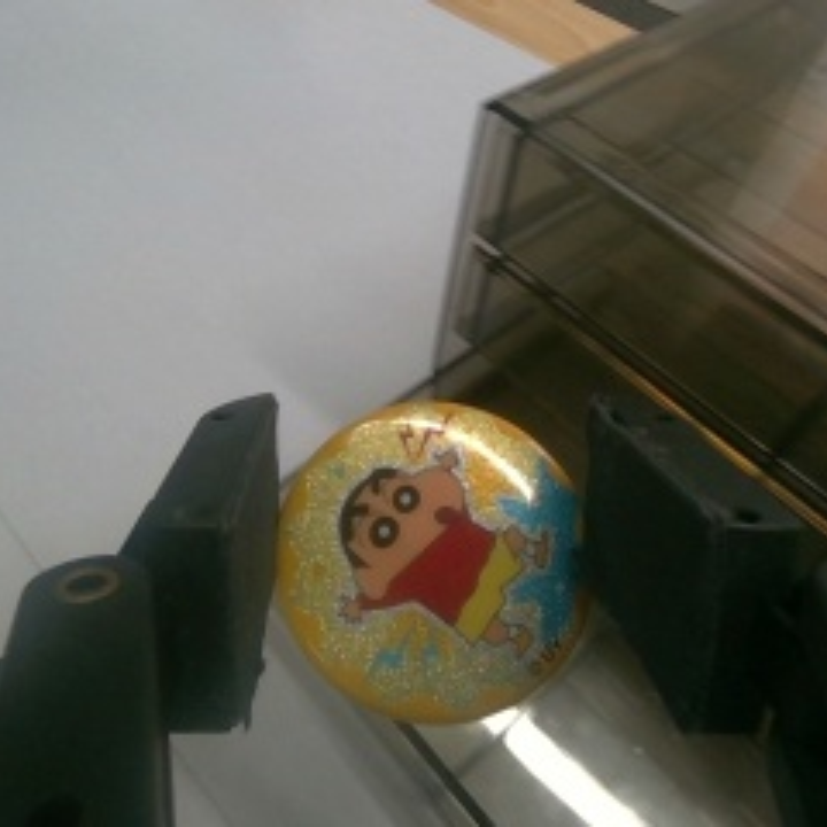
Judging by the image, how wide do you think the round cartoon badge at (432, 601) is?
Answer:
3 centimeters
